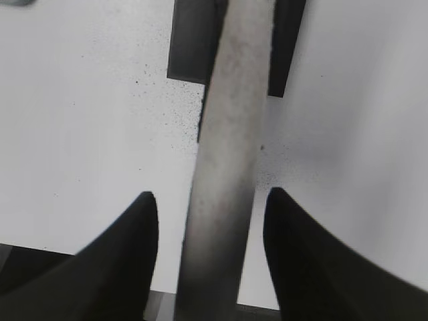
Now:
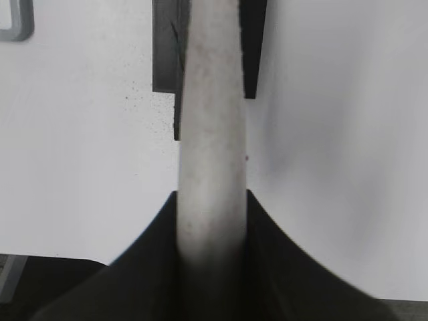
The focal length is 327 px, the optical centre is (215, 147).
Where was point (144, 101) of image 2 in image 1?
[156, 87]
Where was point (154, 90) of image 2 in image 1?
[168, 76]
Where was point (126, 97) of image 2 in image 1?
[136, 82]
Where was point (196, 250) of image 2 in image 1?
moved
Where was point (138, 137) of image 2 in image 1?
[145, 128]
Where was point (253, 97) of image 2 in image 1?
[281, 94]
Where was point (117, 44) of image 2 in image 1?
[131, 20]
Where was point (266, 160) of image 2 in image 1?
[286, 166]
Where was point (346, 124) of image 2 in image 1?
[382, 134]
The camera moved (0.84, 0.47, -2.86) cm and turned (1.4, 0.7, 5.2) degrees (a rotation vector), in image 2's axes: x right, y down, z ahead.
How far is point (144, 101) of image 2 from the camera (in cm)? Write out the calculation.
Same point in image 1: (156, 87)
Lens distortion: small
Without the rotation = (156, 87) rotated by (-1.4, -0.7, -5.2) degrees = (147, 101)
Shift in x = 147 − 144 = 3 px, too small to triangulate
Depth ≈ 25.2 cm
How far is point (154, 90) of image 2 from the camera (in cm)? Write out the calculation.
Same point in image 1: (168, 76)
Lens distortion: small
Without the rotation = (168, 76) rotated by (-1.4, -0.7, -5.2) degrees = (158, 89)
Shift in x = 158 − 154 = 4 px, too small to triangulate
Depth ≈ 24.6 cm
